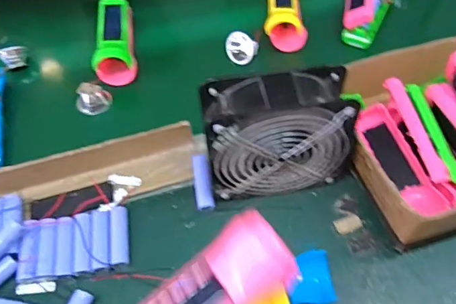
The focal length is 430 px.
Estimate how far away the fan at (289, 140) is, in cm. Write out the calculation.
Opposite edges: (204, 128), (360, 108)
Real size ≈ 16.8 cm
Apparent size = √((360 - 204)² + (128 - 108)²) = 157 px
Depth = focal length · real size / apparent size = 430 · 16.8 / 157 = 46.0 cm
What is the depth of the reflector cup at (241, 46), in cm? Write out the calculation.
Opposite edges: (241, 31), (241, 65)
Real size ≈ 5.1 cm
Apparent size = 65 - 31 = 34 px
Depth = focal length · real size / apparent size = 430 · 5.1 / 34 = 64.5 cm
